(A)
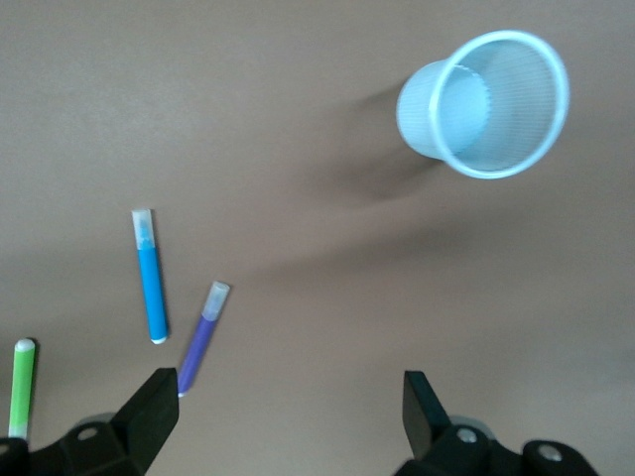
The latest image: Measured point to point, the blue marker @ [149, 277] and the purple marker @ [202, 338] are 7.9cm apart.
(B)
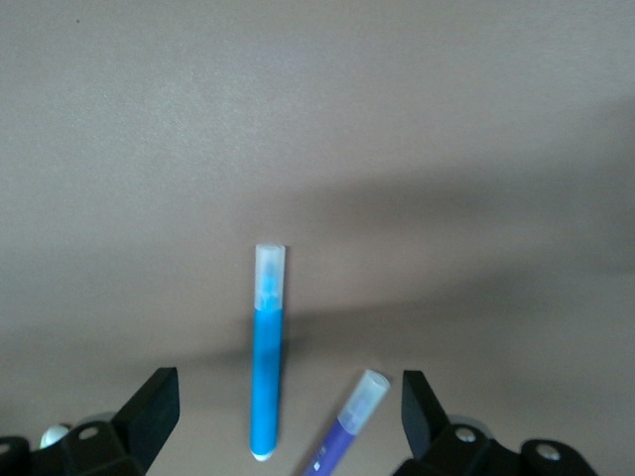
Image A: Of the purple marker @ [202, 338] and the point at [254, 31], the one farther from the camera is the purple marker @ [202, 338].
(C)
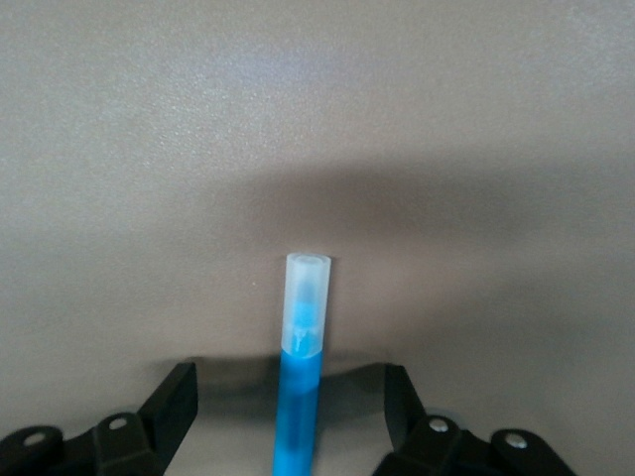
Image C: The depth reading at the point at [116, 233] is 14.3cm.
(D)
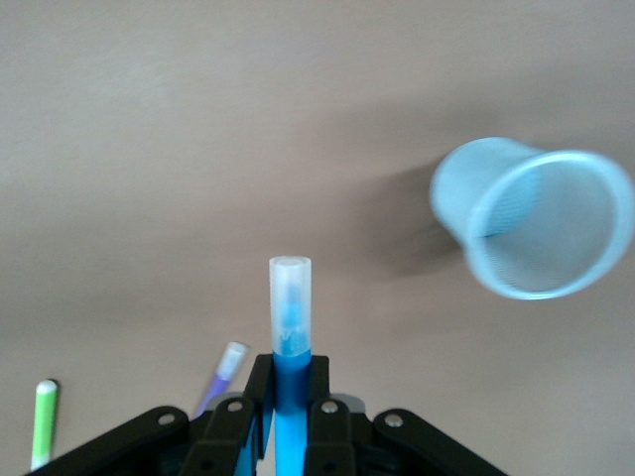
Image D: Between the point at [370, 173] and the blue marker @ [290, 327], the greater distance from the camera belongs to the point at [370, 173].
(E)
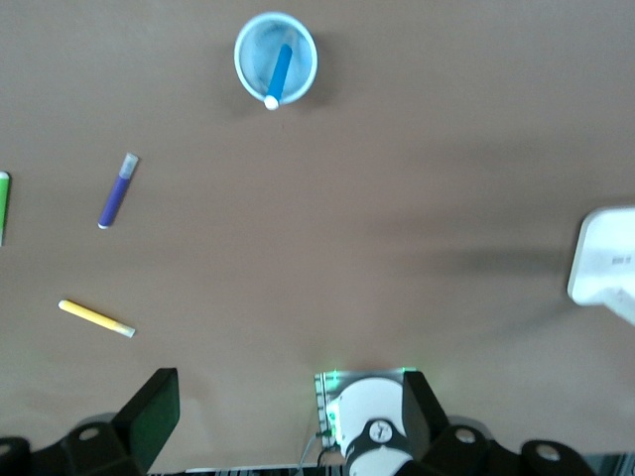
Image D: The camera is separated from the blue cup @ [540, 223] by 28.9cm.
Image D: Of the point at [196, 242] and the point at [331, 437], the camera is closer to the point at [331, 437].
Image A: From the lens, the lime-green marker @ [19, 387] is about 38.3cm away.
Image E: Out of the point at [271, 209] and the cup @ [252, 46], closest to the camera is the cup @ [252, 46].
